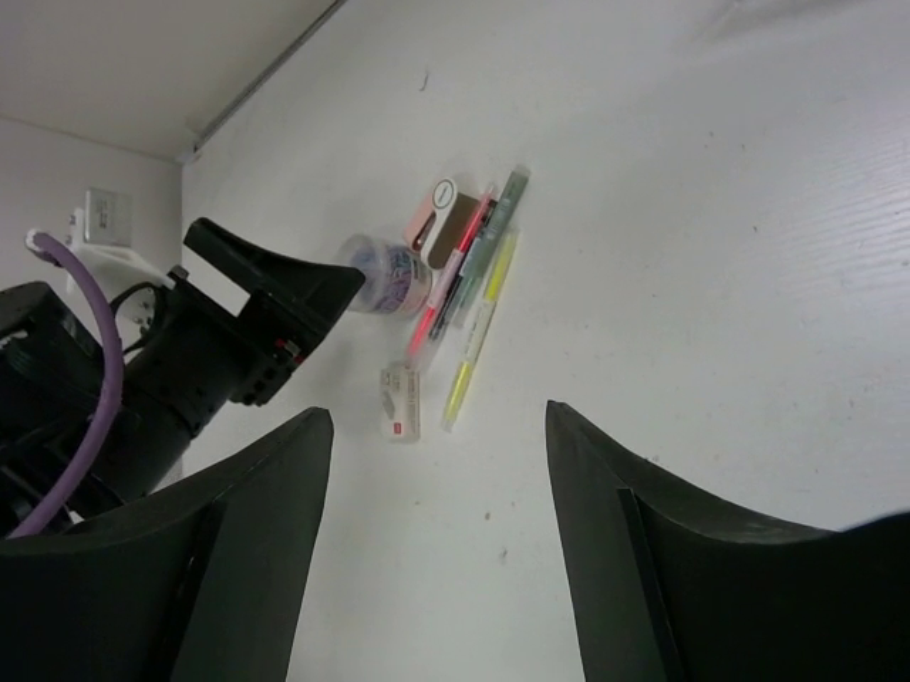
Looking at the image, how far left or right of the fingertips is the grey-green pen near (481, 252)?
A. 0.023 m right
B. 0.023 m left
A
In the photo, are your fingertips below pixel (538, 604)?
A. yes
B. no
B
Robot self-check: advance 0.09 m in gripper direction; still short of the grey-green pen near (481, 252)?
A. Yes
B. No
A
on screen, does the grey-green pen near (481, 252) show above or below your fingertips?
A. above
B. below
A
